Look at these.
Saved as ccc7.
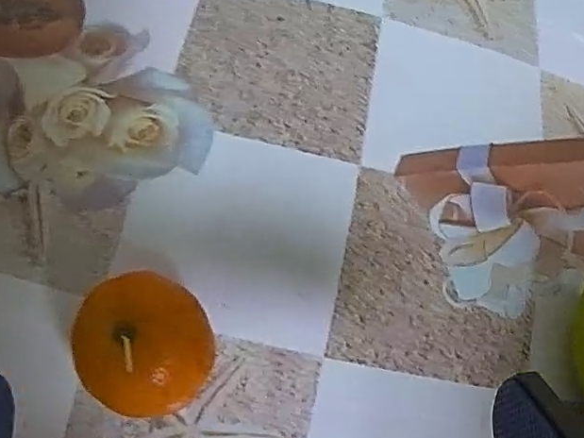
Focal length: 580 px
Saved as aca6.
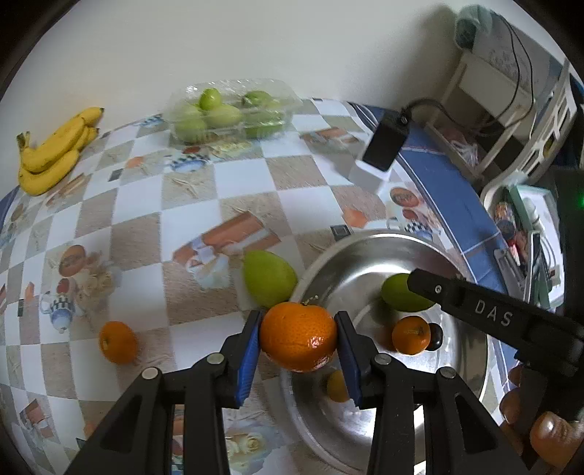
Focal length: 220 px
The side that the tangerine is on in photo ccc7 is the left.
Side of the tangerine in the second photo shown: right.
